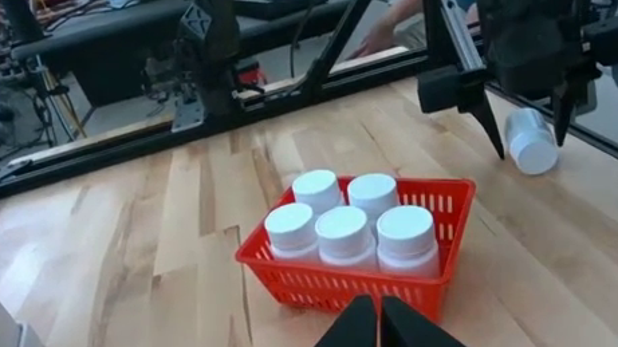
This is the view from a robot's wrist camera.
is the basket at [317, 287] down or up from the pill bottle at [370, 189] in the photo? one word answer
Down.

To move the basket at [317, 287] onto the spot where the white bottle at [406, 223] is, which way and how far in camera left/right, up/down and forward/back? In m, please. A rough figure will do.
Right by 0.06 metres, up by 0.04 metres, back by 0.03 metres.

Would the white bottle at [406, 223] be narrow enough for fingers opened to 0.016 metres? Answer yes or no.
No.

